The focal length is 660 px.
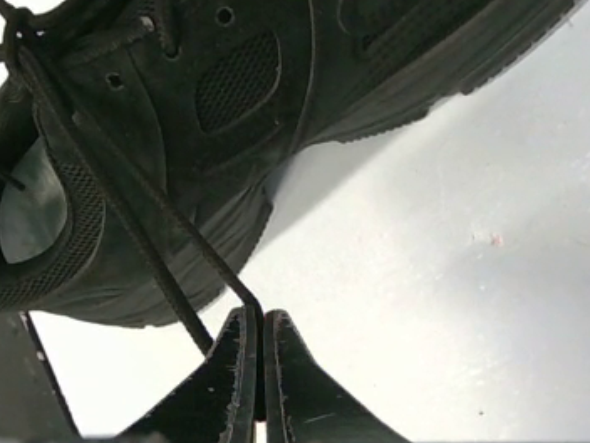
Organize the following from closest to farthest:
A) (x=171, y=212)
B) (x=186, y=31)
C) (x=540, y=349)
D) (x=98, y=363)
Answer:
(x=186, y=31) → (x=171, y=212) → (x=540, y=349) → (x=98, y=363)

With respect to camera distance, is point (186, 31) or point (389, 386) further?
point (389, 386)

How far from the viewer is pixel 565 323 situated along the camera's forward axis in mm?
201

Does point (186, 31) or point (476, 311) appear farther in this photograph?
point (476, 311)

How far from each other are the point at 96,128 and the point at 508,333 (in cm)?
14.0

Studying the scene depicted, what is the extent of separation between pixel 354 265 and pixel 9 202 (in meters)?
0.136

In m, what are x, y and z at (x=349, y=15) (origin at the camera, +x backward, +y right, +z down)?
(-0.161, 0.013, -0.050)

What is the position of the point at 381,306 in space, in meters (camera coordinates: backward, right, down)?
(-0.237, 0.031, 0.031)

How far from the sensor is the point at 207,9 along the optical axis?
0.154 metres

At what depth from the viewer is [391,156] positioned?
0.760ft

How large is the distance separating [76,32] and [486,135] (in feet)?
0.417

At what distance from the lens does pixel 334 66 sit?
17.2 cm

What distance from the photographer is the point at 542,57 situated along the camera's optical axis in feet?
0.661

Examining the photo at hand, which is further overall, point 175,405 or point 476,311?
point 476,311

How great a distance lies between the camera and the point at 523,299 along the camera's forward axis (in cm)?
20.8

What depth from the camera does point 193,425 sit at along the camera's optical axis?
0.081 m

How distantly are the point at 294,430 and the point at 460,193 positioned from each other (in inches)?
6.01

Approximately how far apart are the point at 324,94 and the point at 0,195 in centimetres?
14.0

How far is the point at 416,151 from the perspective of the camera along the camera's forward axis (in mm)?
226

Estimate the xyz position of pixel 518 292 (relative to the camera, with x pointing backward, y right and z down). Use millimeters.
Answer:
(-209, 70, 23)

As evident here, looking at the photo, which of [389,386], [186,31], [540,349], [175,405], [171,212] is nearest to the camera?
[175,405]

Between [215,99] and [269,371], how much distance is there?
0.085 meters

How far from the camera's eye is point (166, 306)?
0.865 ft
